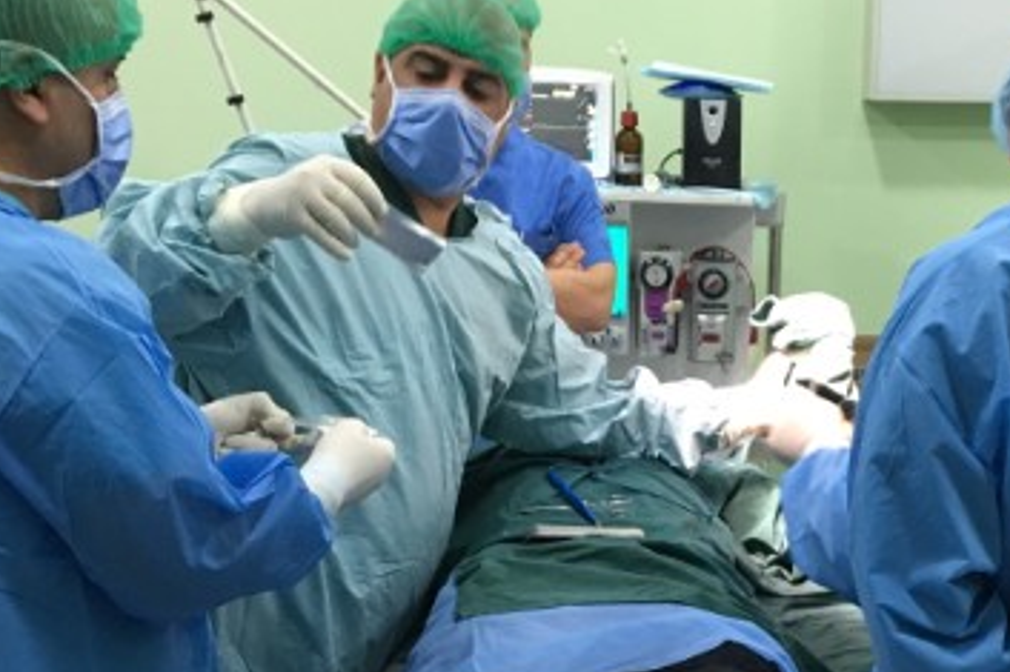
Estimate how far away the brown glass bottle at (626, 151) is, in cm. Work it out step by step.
Edges: (632, 108), (626, 185)
Actual size: about 17.1 cm
Size in the image = sqrt((632 - 626)^2 + (185 - 108)^2) = 77 px
Focal length: about 1640 px
Depth = focal length * actual size / size in the image = 1640 * 17.1 / 77 = 364.2 cm
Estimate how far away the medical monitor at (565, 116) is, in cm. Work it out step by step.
Edges: (596, 69), (597, 180)
Actual size: about 24.2 cm
Size in the image = sqrt((597 - 596)^2 + (180 - 69)^2) = 111 px
Depth = focal length * actual size / size in the image = 1640 * 24.2 / 111 = 357.5 cm
